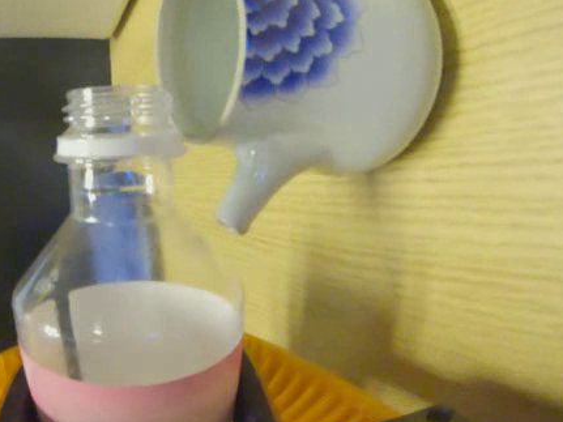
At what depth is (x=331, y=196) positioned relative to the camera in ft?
0.627

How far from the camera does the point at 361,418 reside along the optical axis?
0.098m

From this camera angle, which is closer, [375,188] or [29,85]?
[375,188]

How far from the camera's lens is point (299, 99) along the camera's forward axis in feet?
0.351

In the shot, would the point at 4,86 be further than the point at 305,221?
Yes

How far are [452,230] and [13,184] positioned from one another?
472 mm

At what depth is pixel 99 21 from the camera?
38.6 cm

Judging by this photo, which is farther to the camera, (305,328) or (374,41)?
(305,328)

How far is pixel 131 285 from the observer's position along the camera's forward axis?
0.296 ft

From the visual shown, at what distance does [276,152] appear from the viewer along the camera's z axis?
11.9 cm

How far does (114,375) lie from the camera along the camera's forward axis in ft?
0.280

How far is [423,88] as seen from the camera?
4.64 inches

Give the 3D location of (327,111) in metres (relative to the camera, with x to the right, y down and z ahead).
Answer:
(0.014, -0.030, 0.113)

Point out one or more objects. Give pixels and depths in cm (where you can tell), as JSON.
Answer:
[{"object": "water bottle", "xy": [128, 311]}, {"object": "counter", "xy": [540, 207]}, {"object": "teapot", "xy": [298, 56], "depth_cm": 9.8}]

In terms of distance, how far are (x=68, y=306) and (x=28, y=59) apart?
0.496 metres

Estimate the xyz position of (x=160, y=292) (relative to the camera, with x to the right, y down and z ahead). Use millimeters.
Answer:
(-27, 22, 92)

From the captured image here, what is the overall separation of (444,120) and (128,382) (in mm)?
128
